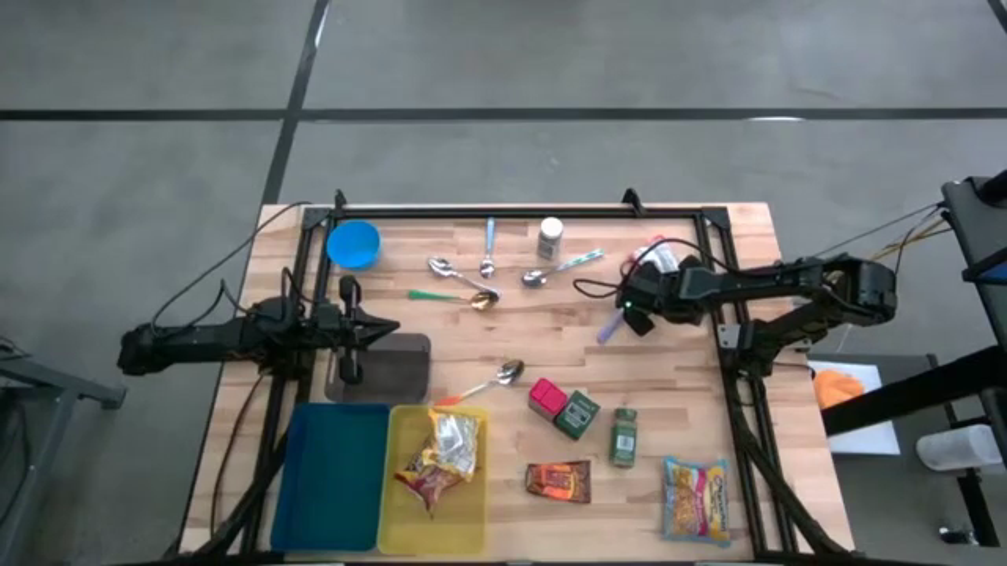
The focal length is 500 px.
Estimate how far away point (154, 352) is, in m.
0.870
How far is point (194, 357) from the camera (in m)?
0.916
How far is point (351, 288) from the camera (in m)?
0.882
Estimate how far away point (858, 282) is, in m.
0.687
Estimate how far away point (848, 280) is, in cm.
70.9
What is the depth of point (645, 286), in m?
0.879
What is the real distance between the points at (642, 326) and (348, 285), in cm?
57.2
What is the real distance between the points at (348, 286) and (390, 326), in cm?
10.2
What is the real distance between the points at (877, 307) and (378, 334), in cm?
74.6
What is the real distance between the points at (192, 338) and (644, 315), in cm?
82.9
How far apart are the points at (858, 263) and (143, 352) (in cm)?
114.3
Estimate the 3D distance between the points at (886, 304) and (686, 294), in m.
0.260
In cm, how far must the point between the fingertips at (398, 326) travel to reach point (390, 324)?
1.5
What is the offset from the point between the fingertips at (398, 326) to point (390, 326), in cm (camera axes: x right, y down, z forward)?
-1.2, -0.1, -0.8
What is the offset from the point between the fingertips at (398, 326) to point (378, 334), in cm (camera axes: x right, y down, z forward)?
-3.2, 1.2, -1.7
